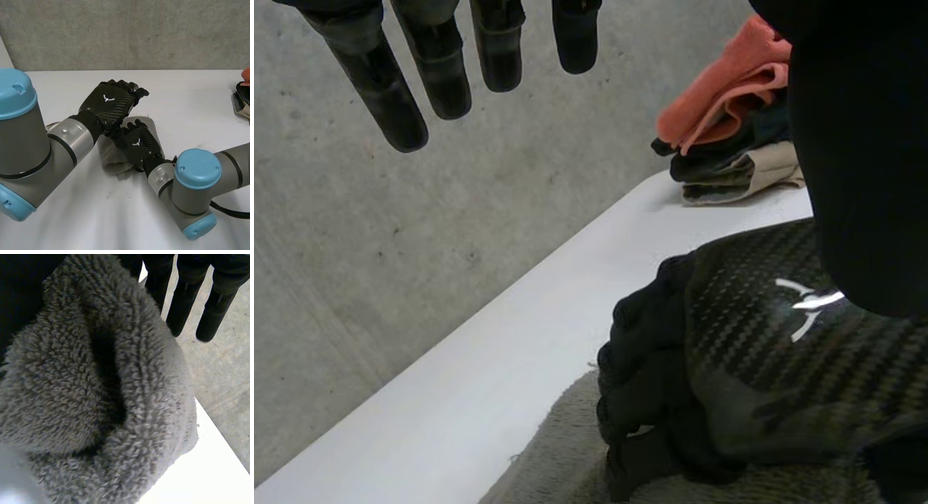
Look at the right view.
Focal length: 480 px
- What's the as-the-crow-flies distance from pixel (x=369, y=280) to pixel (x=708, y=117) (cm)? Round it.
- About 49 cm, straight-line.
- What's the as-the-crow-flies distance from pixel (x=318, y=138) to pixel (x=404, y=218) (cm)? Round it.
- About 15 cm, straight-line.
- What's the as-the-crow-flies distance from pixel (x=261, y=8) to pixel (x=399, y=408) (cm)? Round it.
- About 51 cm, straight-line.
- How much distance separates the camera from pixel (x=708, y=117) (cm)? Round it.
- The camera is 58 cm from pixel (x=708, y=117).
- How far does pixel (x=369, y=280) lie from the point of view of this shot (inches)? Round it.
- Depth: 25 in.
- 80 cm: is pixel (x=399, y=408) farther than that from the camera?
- No.
